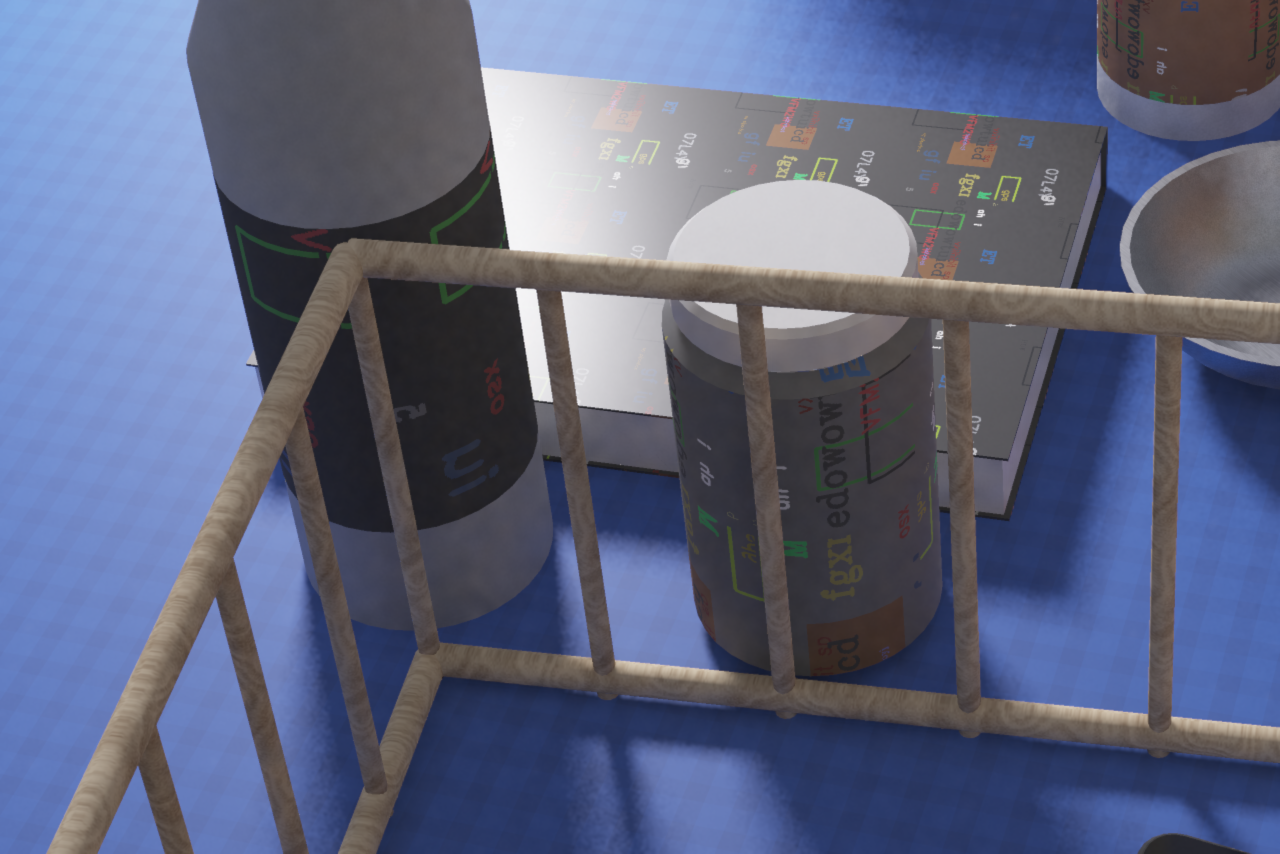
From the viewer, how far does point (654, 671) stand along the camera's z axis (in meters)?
0.865

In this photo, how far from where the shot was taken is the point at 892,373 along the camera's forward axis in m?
0.803

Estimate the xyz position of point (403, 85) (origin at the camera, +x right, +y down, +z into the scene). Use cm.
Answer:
(-6.0, -8.7, 78.2)

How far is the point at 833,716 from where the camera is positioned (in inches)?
33.67

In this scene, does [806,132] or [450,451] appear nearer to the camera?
[450,451]

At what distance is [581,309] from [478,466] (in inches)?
4.36

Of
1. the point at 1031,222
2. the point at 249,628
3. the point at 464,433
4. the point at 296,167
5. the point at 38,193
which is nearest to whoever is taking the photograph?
the point at 249,628

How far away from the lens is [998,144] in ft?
3.311

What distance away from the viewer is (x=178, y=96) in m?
1.119

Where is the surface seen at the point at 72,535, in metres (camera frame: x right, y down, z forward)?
(-0.175, 0.033, 0.947)

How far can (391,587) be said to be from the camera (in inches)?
35.09

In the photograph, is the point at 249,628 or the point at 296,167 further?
the point at 296,167

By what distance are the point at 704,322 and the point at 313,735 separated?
17.8cm

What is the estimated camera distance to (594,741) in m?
0.863

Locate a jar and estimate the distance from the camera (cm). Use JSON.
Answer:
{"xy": [822, 432], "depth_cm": 80.4}

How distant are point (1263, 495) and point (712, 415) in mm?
194

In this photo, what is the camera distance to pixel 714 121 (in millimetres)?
1034

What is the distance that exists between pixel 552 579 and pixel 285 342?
12.3 centimetres
